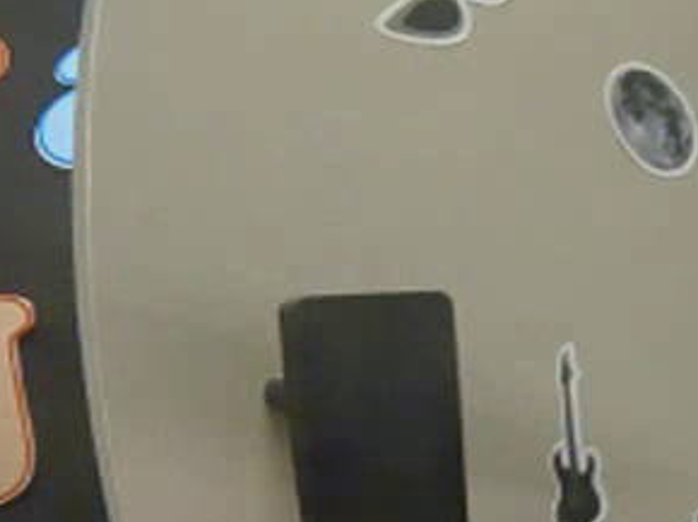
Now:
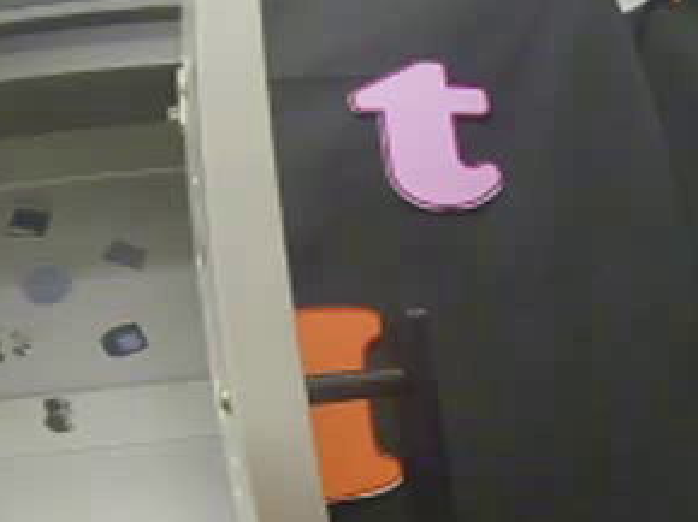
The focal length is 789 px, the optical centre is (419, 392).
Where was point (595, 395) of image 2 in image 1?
out of view
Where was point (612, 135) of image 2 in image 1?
out of view
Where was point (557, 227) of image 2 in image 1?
out of view
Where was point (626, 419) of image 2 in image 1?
out of view
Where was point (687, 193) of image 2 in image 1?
out of view
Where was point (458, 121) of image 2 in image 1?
out of view
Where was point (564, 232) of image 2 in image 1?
out of view
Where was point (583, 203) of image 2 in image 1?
out of view
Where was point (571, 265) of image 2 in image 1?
out of view
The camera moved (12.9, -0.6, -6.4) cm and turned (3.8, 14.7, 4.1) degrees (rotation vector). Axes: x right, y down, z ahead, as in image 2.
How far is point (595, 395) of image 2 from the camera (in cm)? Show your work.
Match in image 1: out of view, so can't triangulate
Estimated depth: about 58.9 cm
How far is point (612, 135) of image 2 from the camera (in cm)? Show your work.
Match in image 1: out of view, so can't triangulate
Estimated depth: about 59.1 cm
